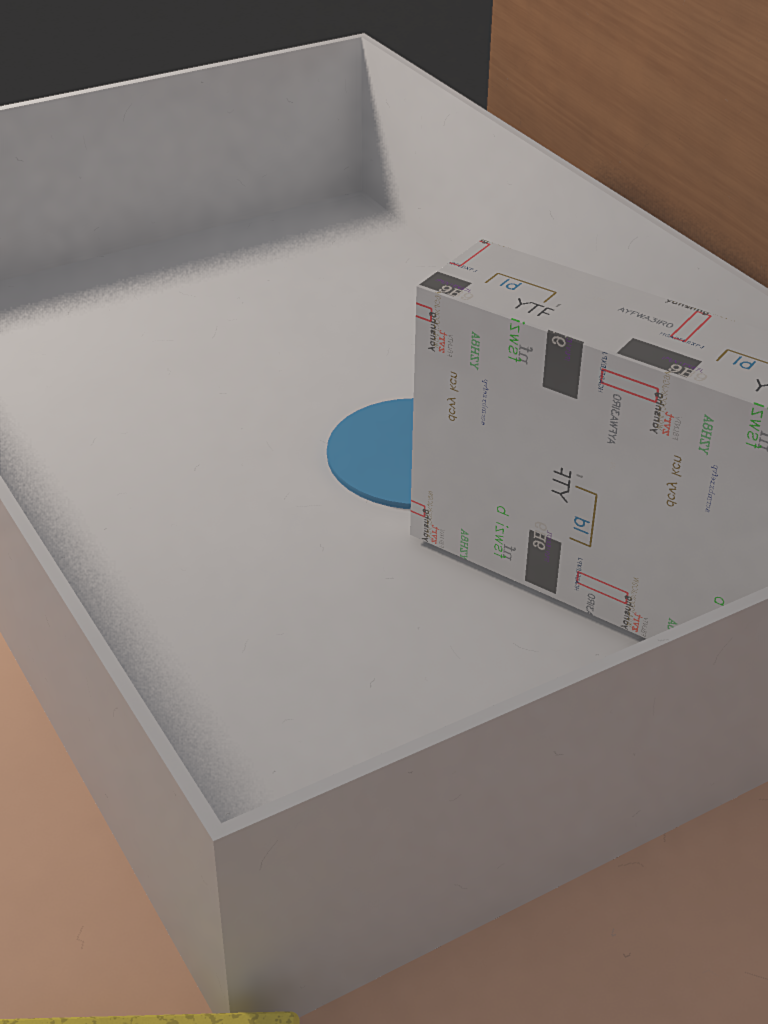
**Hey, which is nearer the camera, the surface at 626,310 or the surface at 22,91?**
the surface at 626,310

**how far the surface at 127,679 from the surface at 568,771
(in m)**
0.170 m

**How far back from the lens is the surface at 397,47, in m?**
3.200 m

